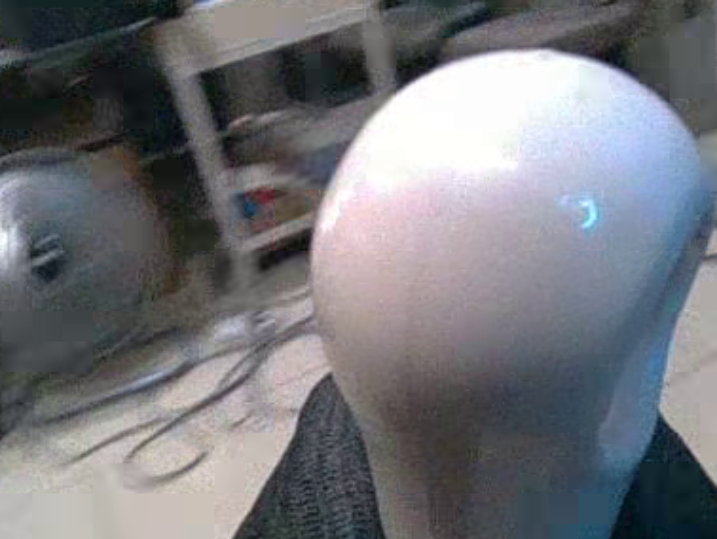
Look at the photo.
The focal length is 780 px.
What's the camera-distance offset of the point at (162, 475) beyond the point at (596, 494)? A rough figure will do.
=> Roughly 124 cm.
What distance is there between the point at (647, 412) and the point at (442, 519)? A rough figure will do.
=> Roughly 2 cm.
I need the actual distance from the point at (643, 524) to the point at (162, 475), not the on-screen one. A rough figure will do.
=> Roughly 133 cm.
What depth would a depth sensor at the camera report for the point at (395, 441)? A rough figure will do.
=> Roughly 6 cm.
Looking at this photo, what's the depth of the point at (442, 519)? A rough figure will do.
=> Roughly 6 cm.
What's the camera's distance to the point at (329, 486)? A rough figure will do.
=> Roughly 6 cm.
Quick sanity check: the point at (647, 412) more than 2 cm out from the camera? True or false?
=> True.
